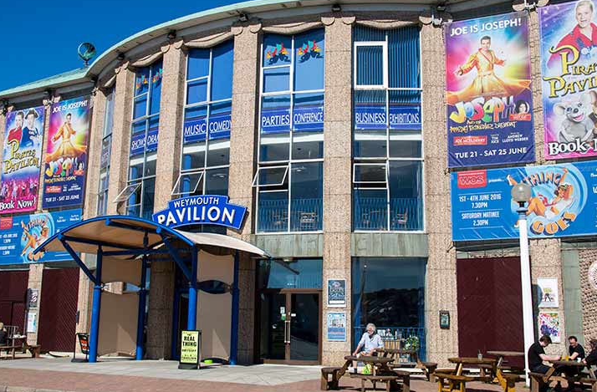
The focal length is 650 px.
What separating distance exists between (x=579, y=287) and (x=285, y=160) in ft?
32.6

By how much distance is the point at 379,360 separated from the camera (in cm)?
1353

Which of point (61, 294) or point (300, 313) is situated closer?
point (300, 313)

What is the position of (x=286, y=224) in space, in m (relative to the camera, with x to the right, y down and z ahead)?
(-0.40, 0.94, 21.61)

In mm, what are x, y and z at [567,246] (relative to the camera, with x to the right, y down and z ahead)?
(7759, 1448, 18614)

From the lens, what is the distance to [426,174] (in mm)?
20836

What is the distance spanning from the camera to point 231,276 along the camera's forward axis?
21.3 metres

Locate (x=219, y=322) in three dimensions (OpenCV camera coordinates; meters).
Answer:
(-2.55, 4.07, 21.13)

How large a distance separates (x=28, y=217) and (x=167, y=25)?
11.9 m

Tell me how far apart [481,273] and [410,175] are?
3.86 meters

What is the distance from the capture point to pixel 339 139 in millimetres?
21272

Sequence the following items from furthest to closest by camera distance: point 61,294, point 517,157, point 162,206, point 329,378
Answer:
1. point 61,294
2. point 162,206
3. point 517,157
4. point 329,378

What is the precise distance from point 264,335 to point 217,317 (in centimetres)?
165

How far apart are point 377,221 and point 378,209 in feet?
1.27

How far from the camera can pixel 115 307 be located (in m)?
23.0

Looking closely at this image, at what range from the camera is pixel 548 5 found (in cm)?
2006

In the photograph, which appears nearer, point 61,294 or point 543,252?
point 543,252

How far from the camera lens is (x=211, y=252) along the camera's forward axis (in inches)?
827

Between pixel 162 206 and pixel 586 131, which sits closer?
pixel 586 131

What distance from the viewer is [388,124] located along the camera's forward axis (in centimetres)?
2152

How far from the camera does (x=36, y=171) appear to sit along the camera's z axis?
30.2 metres

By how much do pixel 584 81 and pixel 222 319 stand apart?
1338 centimetres

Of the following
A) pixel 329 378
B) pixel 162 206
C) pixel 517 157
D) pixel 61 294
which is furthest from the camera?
pixel 61 294
